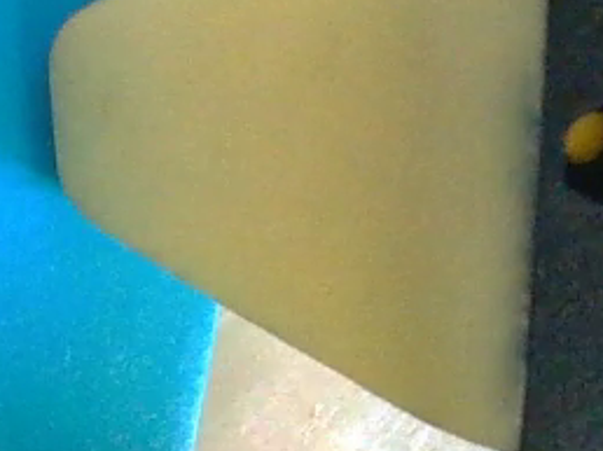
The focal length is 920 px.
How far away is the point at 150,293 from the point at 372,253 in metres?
0.035

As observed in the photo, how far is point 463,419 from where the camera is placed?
5.3 cm

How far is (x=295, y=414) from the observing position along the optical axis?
101 millimetres

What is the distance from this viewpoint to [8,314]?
0.072 meters

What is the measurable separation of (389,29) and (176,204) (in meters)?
0.021

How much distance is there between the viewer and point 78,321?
0.077m

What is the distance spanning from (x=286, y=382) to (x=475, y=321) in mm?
50

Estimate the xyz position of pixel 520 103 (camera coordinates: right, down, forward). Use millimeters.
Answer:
(11, -6, 48)

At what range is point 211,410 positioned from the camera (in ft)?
0.298

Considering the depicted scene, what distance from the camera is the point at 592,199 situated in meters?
0.050

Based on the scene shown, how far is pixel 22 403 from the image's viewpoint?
0.074 metres

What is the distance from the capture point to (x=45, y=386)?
0.075 meters

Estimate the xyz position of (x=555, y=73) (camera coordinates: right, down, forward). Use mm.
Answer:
(13, -8, 48)

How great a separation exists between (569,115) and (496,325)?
0.46 inches

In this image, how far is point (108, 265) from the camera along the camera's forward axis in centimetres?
7.9

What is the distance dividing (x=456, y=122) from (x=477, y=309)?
0.010 metres

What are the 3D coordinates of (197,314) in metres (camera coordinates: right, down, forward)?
(-0.010, 0.009, 0.088)

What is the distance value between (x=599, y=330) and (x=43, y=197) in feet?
0.144
